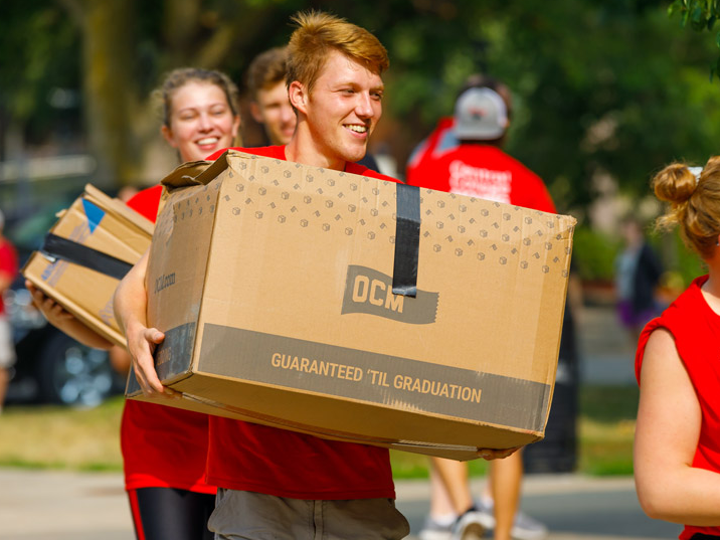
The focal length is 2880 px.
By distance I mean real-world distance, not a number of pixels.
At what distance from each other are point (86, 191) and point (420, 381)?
275 centimetres

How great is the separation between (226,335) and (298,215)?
0.31 m

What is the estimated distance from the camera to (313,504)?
6727mm

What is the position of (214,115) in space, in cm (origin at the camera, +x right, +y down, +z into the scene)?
(-45, -47, 884)

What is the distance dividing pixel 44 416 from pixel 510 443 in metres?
20.7

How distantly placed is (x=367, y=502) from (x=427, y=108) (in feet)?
157

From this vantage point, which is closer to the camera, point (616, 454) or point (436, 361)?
point (436, 361)

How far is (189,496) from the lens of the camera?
26.7ft

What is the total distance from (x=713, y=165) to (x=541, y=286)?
0.46 m

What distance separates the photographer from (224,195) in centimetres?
587

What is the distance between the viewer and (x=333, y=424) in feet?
20.7

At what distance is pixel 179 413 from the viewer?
26.8ft

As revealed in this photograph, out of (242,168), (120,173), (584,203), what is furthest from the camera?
(584,203)

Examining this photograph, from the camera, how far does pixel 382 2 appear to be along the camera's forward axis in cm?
3446

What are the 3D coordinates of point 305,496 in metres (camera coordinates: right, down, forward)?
(-0.13, 0.52, 6.68)

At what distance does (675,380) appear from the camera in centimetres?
586

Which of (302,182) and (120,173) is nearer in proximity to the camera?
(302,182)

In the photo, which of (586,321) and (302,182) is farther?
(586,321)

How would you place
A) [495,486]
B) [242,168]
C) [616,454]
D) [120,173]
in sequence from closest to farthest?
[242,168], [495,486], [616,454], [120,173]

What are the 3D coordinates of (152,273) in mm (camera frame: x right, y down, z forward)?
(-473, 7, 6574)

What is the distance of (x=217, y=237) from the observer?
19.3 feet

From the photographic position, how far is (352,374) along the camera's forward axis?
5.97 meters

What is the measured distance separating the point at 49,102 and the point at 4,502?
44.9 metres
